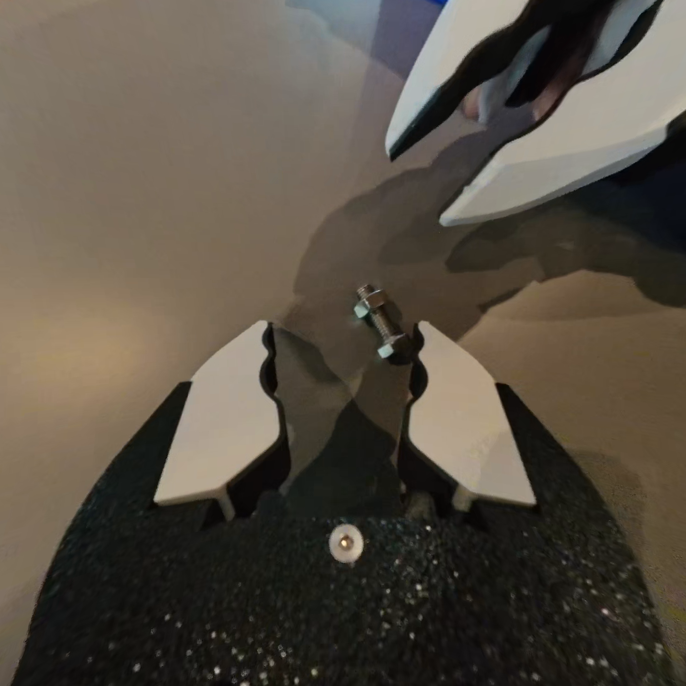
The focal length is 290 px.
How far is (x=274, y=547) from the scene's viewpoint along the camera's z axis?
0.049 metres

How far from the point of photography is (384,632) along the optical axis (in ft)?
0.133

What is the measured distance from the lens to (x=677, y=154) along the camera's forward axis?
0.601ft

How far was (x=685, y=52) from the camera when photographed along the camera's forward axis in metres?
0.071

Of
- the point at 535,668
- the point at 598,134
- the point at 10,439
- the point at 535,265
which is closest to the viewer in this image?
the point at 535,668

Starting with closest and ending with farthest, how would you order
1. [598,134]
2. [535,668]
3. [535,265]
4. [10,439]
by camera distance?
[535,668] → [598,134] → [10,439] → [535,265]

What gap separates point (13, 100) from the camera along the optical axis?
0.546ft

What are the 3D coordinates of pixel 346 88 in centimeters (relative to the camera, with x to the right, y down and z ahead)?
(0.2, -16.6, 18.8)

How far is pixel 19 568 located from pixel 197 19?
0.318m

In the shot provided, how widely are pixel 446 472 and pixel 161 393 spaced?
0.131 metres

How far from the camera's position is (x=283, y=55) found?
191mm

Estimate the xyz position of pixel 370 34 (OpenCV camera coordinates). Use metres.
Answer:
(0.019, -0.216, 0.201)

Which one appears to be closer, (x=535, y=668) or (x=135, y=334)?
(x=535, y=668)

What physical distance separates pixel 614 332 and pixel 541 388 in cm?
5.8

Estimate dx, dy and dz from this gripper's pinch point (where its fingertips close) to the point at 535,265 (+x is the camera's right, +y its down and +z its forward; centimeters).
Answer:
(11.2, -3.6, 2.4)

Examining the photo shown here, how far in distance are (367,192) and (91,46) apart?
0.646 feet

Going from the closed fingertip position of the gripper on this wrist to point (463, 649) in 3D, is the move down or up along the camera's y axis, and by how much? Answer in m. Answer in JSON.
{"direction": "down", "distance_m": 0.051}

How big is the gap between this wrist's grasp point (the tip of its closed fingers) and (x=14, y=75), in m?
0.246

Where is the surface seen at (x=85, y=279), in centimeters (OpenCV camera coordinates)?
(-13.1, -3.2, 14.6)

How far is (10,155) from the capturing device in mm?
158

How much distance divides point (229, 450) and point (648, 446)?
0.201 metres

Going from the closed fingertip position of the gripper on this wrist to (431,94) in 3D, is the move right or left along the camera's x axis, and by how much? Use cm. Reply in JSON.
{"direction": "right", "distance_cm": 2.7}

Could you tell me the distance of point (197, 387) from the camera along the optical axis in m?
0.087

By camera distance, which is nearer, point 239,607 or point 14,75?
point 239,607

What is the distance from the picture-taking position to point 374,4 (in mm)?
208

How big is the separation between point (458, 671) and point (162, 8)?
336 millimetres

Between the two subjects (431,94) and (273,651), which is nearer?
(273,651)
